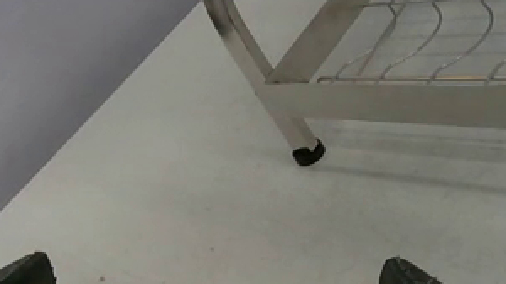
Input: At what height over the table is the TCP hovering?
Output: roughly 7.5 in
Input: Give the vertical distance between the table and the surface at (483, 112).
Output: roughly 2.5 in
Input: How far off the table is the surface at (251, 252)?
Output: roughly 0.0 in
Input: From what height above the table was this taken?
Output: roughly 11.1 in
